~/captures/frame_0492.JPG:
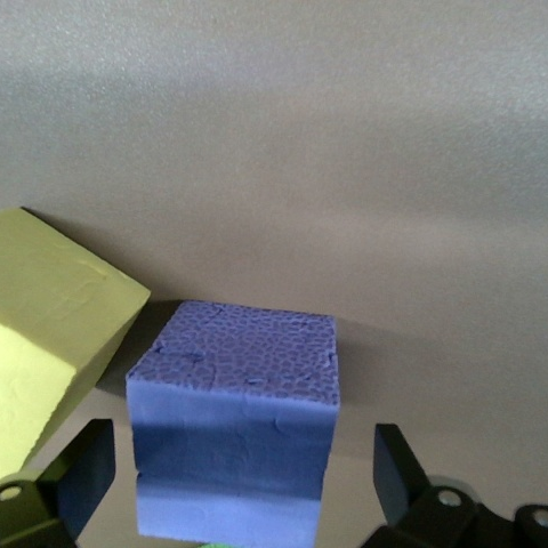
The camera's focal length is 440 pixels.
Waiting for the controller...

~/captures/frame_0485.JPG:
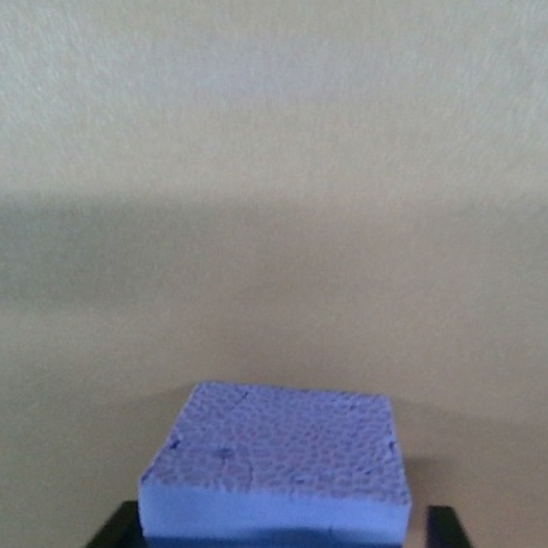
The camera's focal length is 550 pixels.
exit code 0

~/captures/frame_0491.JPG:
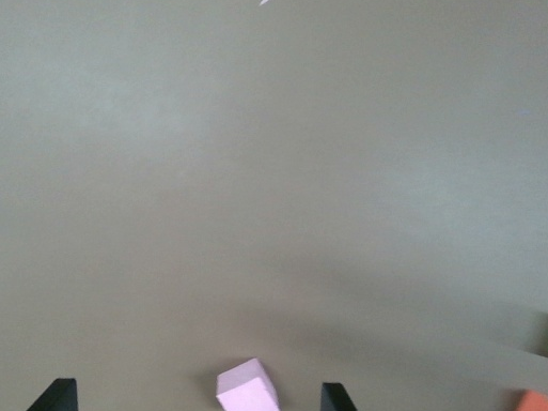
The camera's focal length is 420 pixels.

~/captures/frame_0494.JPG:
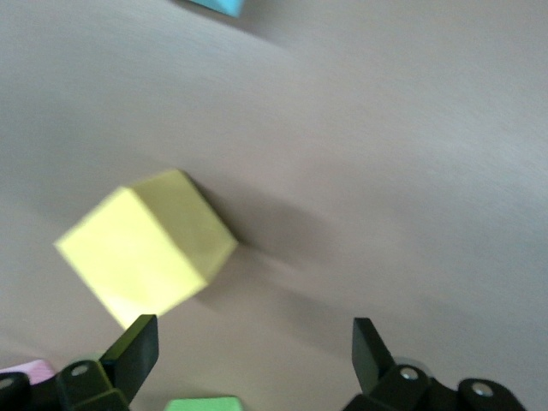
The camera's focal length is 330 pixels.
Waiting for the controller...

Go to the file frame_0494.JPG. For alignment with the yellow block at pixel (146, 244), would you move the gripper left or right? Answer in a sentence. The yellow block at pixel (146, 244) is positioned to the gripper's left.
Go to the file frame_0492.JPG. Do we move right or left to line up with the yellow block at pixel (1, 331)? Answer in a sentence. The yellow block at pixel (1, 331) lies to the gripper's left.
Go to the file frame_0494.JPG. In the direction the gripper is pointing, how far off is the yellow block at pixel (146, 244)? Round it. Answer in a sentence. Along the gripper's pointing direction, the yellow block at pixel (146, 244) lies ahead of the fingertips by 1 centimeter.
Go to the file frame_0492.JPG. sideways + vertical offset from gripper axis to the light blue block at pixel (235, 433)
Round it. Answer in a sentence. Centering the claw on the light blue block at pixel (235, 433) means moving it 0 centimeters left and 2 centimeters up.
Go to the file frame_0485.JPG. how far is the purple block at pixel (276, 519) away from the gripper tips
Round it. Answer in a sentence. From the fingertips, the distance to the purple block at pixel (276, 519) comes to 5 centimeters.
